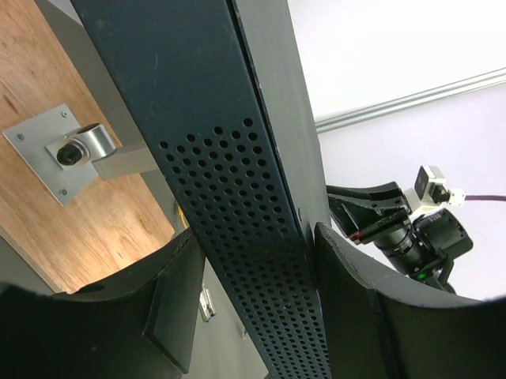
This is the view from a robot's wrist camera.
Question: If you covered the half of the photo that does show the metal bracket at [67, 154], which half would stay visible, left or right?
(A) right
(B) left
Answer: (A)

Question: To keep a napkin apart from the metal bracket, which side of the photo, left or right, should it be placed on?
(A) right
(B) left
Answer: (A)

